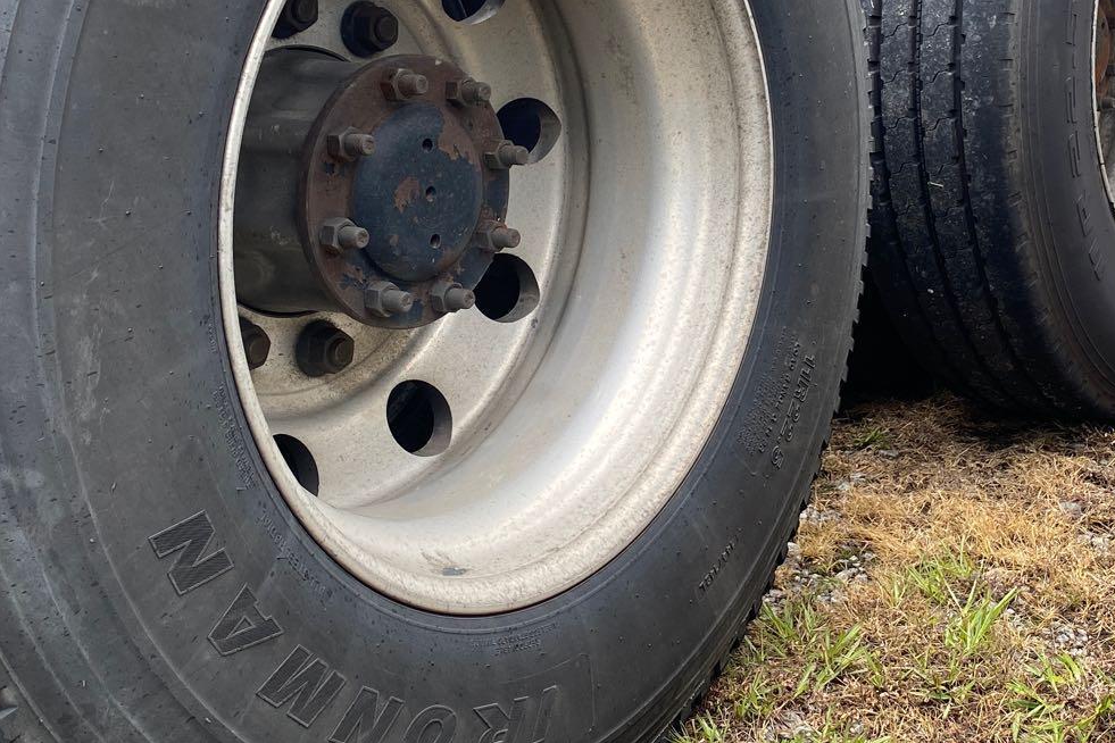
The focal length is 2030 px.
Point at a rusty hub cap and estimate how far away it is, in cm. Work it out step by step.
Pixel: (369, 188)
Endpoints: (238, 272), (492, 110)
Size in pixels = √((492 - 238)² + (272 - 110)²) = 301 px
Physical size ≈ 23.7 cm
Distance from the camera = focal length × physical size / size in pixels = 2030 × 23.7 / 301 = 159.8 cm
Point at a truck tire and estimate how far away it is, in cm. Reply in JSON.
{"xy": [1072, 33], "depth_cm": 229.3}
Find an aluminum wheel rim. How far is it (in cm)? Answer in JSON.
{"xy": [581, 208], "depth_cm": 187.2}
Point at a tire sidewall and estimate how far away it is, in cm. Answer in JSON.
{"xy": [138, 188], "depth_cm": 130.7}
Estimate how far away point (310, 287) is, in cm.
157.1
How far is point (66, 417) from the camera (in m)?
1.265
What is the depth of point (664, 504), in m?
1.683
